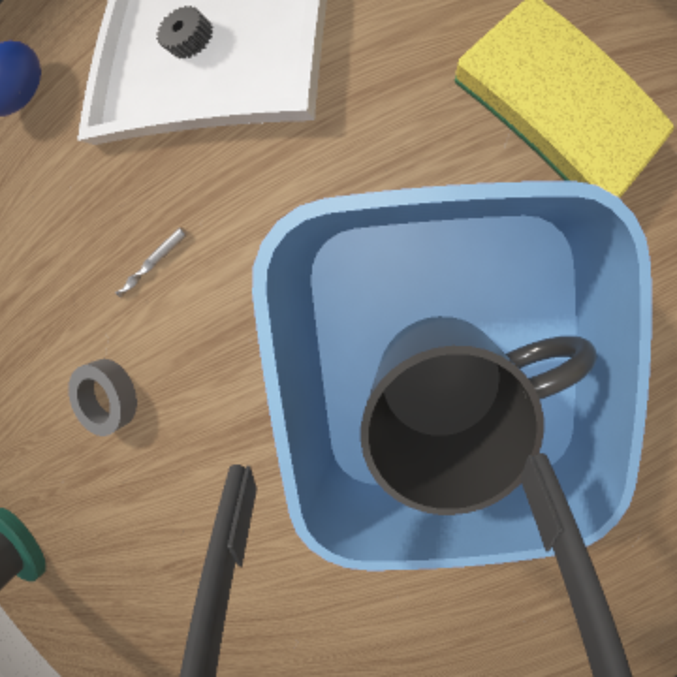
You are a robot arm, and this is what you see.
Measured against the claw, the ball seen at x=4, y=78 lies left.
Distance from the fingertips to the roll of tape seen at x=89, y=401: 23 centimeters.
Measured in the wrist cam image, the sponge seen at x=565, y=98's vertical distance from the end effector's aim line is 12 centimeters up.
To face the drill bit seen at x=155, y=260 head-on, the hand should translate 13 centimeters left and 3 centimeters up.
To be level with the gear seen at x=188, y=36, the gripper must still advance 16 centimeters.
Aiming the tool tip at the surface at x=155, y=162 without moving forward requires 14 centimeters left and 9 centimeters up.
